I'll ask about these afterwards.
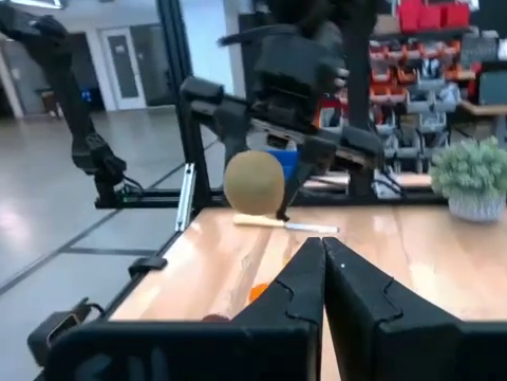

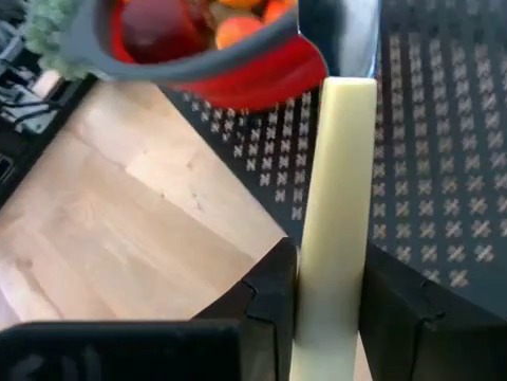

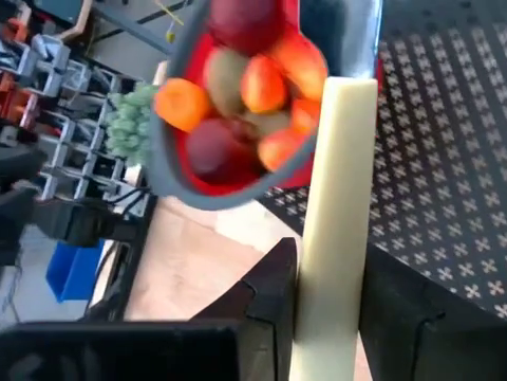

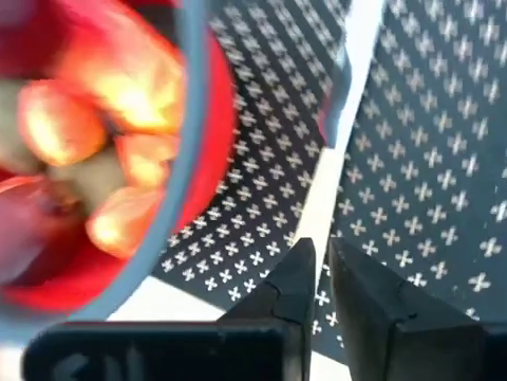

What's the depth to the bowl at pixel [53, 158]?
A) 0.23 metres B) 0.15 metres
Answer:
B
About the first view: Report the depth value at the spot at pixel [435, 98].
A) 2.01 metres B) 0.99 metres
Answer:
A
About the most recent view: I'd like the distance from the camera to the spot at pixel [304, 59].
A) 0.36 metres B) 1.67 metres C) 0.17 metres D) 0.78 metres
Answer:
C
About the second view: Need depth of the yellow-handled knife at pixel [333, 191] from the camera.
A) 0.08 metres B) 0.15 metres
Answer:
A
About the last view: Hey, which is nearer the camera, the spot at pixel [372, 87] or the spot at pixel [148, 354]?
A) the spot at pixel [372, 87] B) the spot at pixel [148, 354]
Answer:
B
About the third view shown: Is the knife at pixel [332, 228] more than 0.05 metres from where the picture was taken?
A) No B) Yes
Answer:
B
